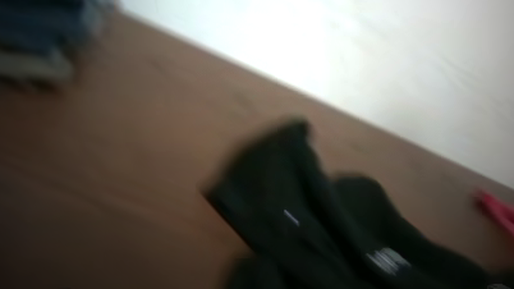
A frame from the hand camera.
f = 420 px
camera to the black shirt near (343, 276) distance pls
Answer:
I'd say 0.338 metres.
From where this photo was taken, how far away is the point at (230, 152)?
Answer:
That's 0.433 metres.
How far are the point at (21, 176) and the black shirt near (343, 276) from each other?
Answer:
About 0.251 metres, straight-line.
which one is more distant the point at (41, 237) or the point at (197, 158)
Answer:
The point at (197, 158) is further away.
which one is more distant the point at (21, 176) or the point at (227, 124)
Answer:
The point at (227, 124) is further away.
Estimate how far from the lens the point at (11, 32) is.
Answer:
It's 0.304 metres away.
